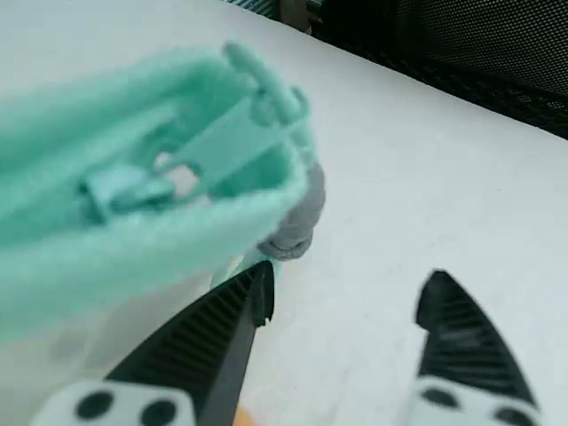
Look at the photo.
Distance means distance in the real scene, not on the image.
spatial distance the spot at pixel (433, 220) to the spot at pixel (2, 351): 10.1 inches
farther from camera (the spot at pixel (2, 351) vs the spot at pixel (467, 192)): the spot at pixel (467, 192)
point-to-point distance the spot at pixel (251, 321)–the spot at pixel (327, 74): 10.4 inches
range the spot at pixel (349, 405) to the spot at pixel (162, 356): 5.6 inches
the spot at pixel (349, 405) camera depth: 8.0 inches
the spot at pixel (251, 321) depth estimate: 4.7 inches
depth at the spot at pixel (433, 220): 10.4 inches
